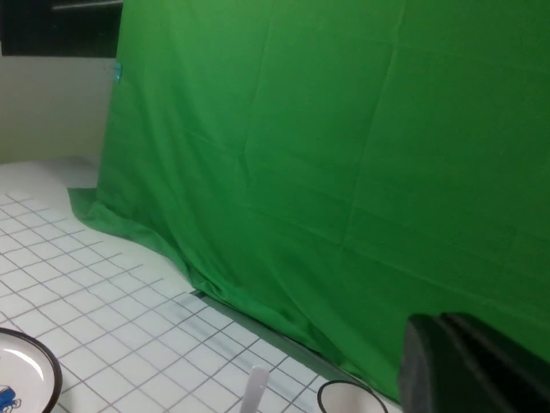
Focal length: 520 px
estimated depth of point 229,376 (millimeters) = 652
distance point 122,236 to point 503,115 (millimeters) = 621
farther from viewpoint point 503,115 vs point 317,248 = point 317,248
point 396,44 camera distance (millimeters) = 634
